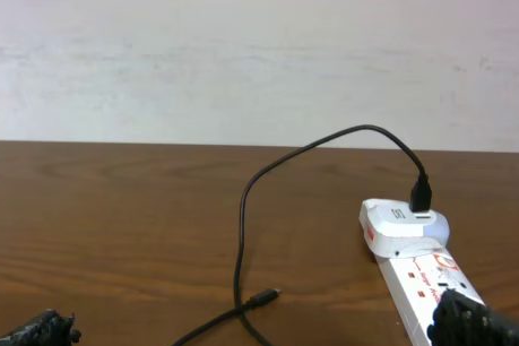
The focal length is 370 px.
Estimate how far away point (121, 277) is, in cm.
34.5
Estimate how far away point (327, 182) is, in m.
0.498
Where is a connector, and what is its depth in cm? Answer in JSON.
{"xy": [420, 204], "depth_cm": 33.2}
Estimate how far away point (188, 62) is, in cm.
54.7
